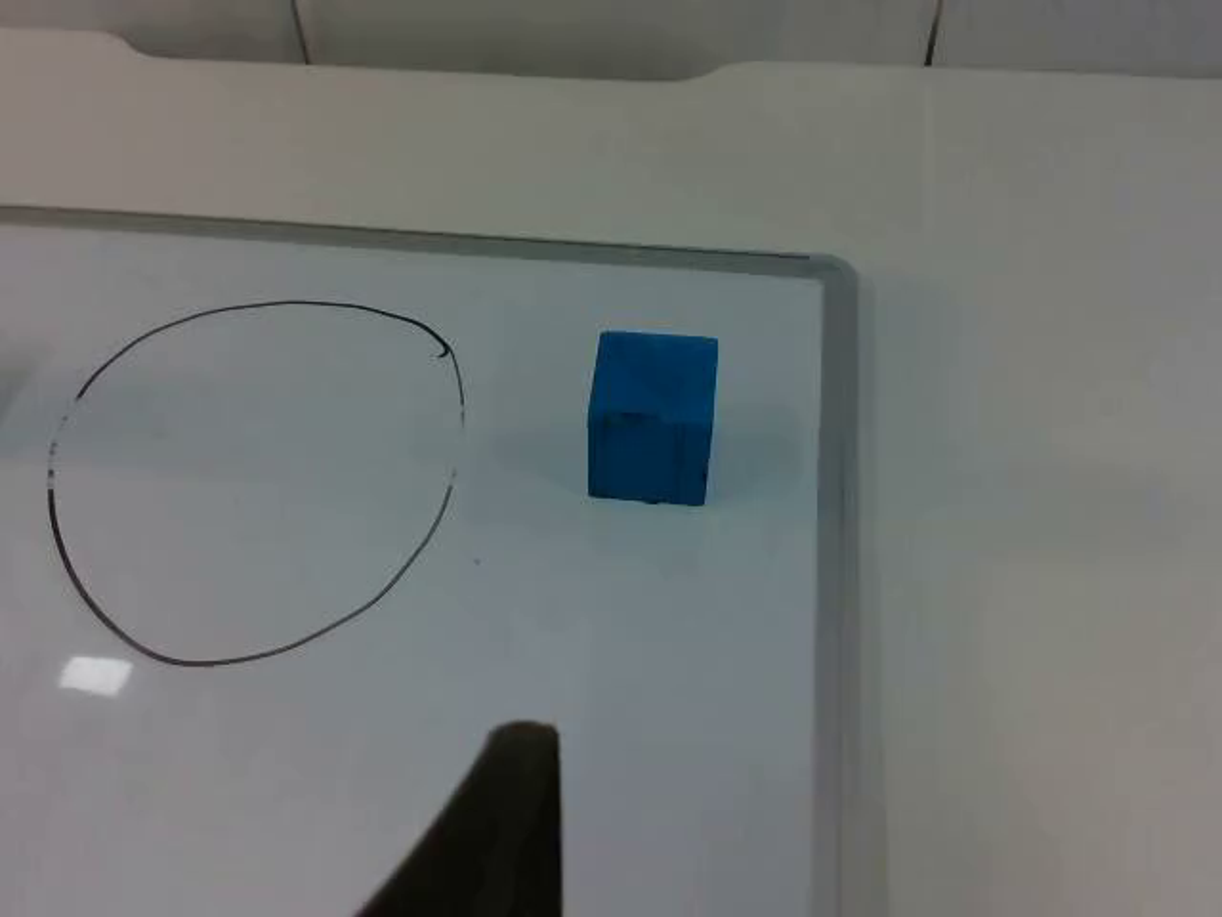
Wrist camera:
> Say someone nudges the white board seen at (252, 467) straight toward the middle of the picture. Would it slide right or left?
right
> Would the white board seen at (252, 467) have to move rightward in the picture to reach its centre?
yes
